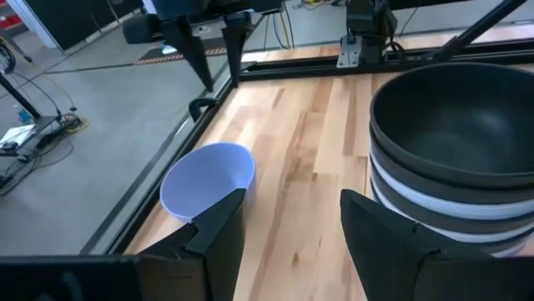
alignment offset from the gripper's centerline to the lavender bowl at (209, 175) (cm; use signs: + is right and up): [-11.7, -14.2]
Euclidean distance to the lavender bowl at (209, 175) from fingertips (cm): 38.1
